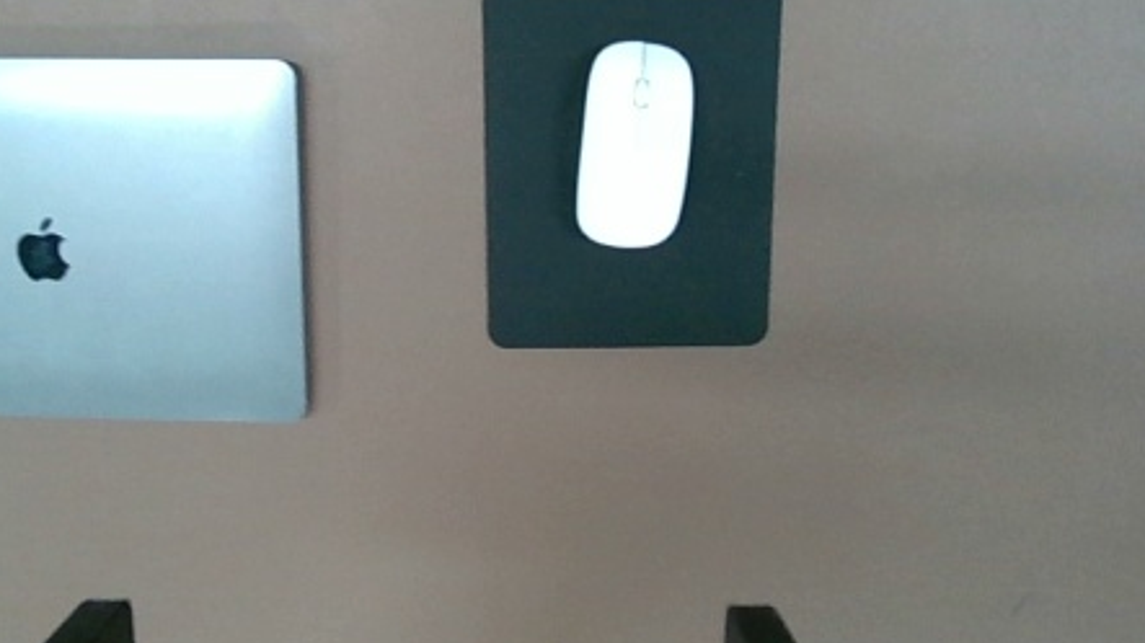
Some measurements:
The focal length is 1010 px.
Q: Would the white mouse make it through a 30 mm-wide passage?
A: No
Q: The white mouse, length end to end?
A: around 110 mm
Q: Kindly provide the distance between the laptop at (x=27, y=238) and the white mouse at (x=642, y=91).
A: Around 359 mm, point to point.
